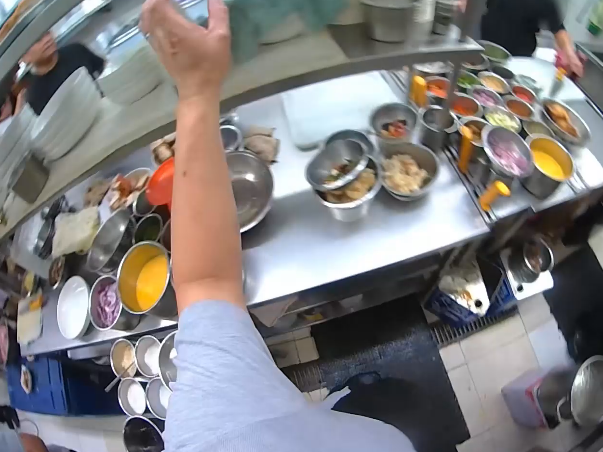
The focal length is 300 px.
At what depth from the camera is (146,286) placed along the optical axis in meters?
0.739

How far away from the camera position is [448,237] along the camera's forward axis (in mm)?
743

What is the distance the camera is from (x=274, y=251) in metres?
0.807

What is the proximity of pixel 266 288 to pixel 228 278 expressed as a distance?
48.4 cm

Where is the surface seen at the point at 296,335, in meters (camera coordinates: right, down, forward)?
(-0.039, 0.564, 1.471)

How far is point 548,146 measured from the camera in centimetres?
64.4

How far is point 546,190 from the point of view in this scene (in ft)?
2.224

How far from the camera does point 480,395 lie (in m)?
1.103

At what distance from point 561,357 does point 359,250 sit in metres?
1.403

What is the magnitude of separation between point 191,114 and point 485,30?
71.18 inches

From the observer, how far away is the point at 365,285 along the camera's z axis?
123.7 centimetres

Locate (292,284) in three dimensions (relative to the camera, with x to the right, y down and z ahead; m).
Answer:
(-0.027, 0.157, 0.790)

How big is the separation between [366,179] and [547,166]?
1.898 ft

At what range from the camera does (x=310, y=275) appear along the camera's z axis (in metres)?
0.791

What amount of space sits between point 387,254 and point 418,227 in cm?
11.7

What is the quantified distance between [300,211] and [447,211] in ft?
1.399

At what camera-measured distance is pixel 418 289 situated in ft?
4.426

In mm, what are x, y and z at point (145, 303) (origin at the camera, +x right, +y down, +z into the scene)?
(-434, 202, 712)
